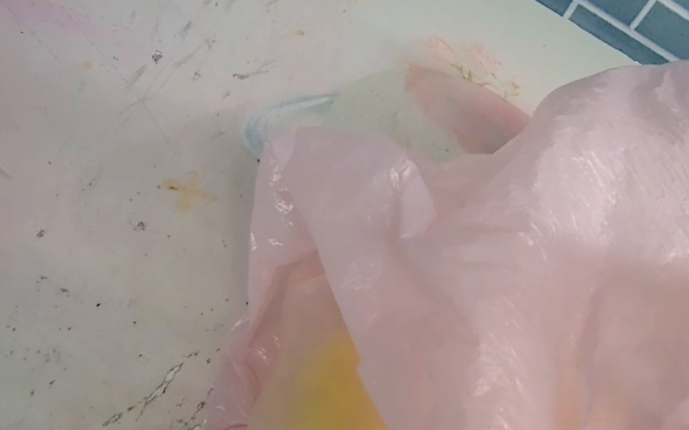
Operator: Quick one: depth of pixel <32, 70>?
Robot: I'd say 34.6 centimetres.
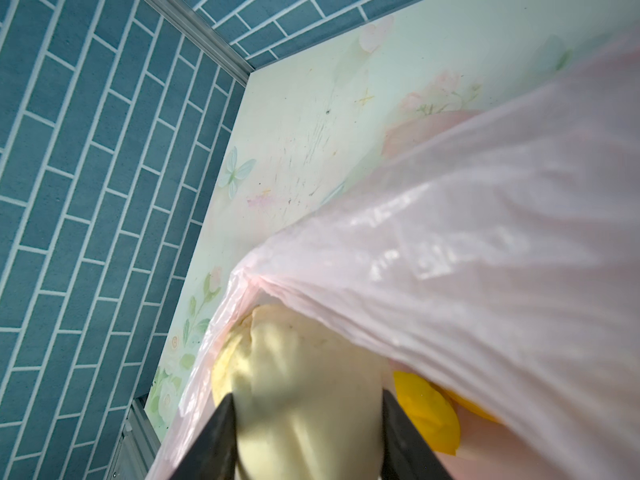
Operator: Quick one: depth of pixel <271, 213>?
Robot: I'd say 43.6 centimetres.
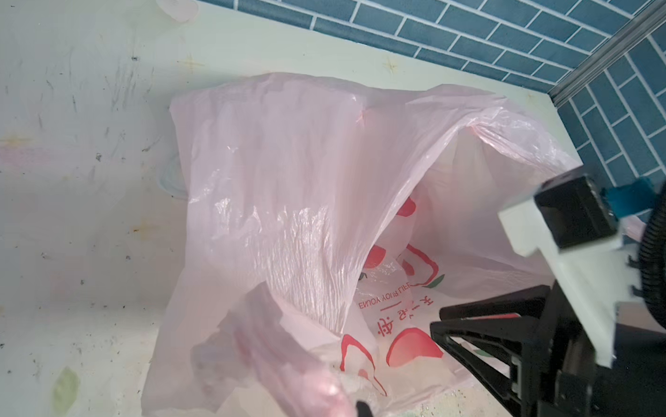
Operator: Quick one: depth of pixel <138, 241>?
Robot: I'd say 30.9 centimetres.
